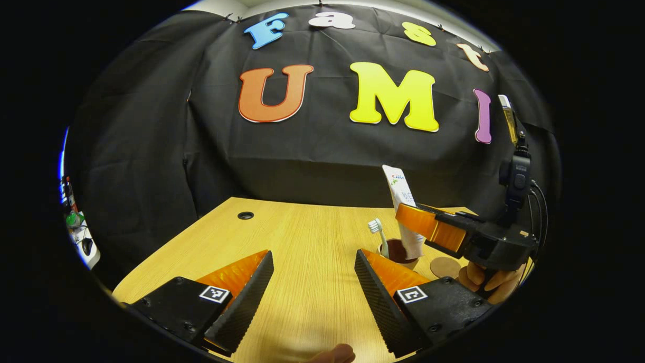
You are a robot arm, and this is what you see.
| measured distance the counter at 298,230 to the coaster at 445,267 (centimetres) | 38.1 |
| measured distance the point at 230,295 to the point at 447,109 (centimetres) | 82.3 |
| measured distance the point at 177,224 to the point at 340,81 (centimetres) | 93.1 |
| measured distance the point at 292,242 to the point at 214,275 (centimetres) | 29.1 |
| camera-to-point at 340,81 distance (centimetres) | 49.8 |
